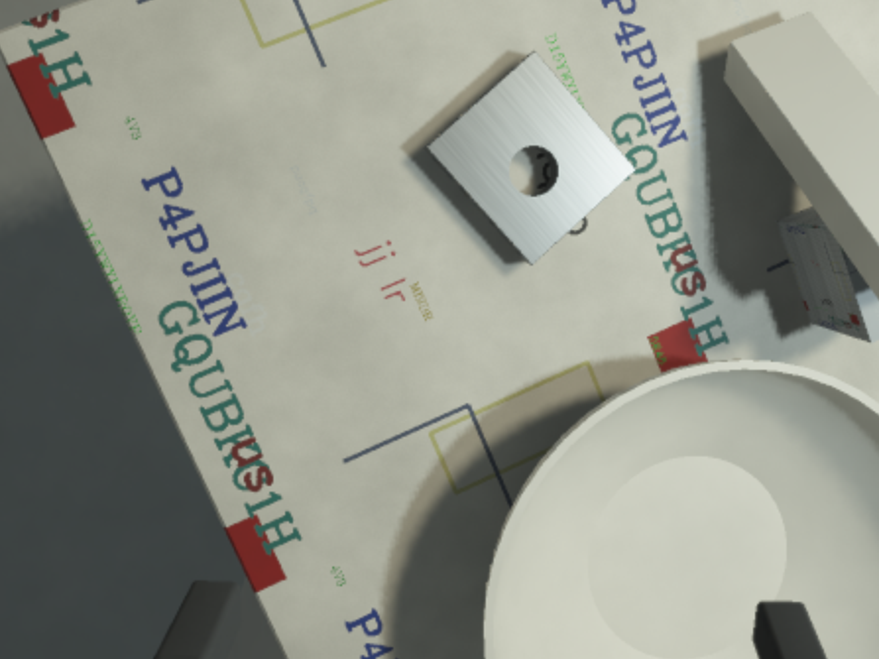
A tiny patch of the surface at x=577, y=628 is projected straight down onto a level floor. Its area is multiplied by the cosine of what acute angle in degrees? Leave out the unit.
32
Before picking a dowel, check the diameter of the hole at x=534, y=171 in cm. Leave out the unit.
2.6
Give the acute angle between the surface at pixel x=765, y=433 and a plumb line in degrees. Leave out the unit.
55
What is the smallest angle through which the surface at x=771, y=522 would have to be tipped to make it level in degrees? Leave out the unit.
1
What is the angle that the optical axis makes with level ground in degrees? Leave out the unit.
79
